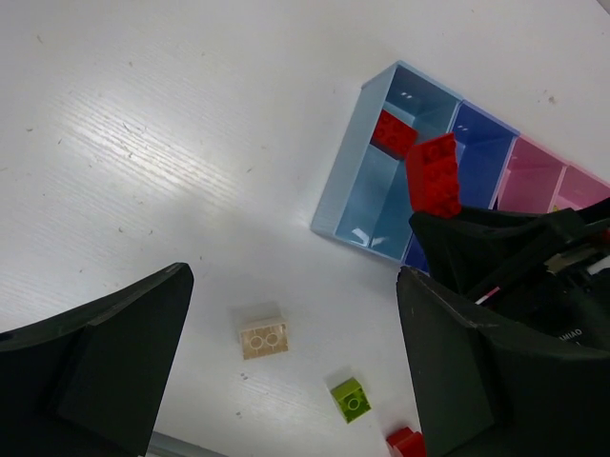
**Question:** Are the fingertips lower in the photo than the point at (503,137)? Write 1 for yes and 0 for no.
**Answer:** 1.

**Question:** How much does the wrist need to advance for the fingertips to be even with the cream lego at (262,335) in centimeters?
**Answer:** ~7.2 cm.

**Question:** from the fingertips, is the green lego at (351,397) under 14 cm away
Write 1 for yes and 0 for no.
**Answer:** 0

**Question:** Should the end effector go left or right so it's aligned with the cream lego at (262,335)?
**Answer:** Left.

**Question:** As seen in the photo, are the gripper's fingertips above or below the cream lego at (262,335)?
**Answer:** Above.

